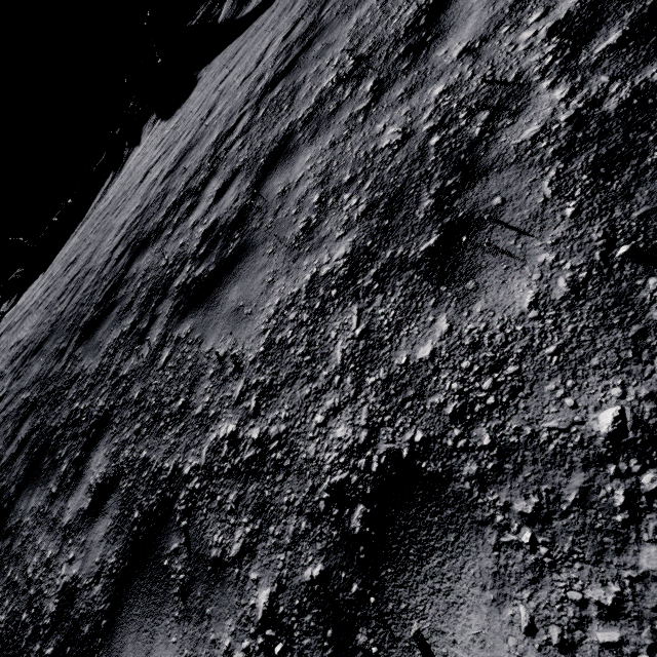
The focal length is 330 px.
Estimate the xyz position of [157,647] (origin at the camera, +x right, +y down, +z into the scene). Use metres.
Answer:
(-1.07, 1.99, 2.05)

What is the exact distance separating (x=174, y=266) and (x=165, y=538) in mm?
3615

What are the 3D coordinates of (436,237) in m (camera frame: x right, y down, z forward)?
(0.63, -0.52, 1.90)

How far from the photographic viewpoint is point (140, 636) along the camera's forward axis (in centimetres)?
219

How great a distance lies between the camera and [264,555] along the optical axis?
179cm

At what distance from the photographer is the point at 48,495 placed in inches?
169

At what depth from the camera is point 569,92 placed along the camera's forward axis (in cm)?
172

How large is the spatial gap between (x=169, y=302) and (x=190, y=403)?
1928 millimetres

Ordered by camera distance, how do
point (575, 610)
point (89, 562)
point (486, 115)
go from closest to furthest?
point (575, 610), point (486, 115), point (89, 562)

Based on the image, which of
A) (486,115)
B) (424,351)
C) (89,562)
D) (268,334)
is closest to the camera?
(424,351)

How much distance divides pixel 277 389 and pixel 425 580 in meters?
1.33

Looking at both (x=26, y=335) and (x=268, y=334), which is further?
(x=26, y=335)

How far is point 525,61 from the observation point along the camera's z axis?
2020 millimetres

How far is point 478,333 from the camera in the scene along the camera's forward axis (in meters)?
1.51

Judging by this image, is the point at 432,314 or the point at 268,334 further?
the point at 268,334

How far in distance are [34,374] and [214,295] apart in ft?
24.6

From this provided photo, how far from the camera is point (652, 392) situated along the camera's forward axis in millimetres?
1062

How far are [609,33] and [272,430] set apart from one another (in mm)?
2894

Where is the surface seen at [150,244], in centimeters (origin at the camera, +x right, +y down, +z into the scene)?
(-342, -161, 631)

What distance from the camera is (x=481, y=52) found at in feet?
7.61

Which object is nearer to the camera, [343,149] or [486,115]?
[486,115]

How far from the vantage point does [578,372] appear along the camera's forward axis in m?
1.21

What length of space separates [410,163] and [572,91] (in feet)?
3.04
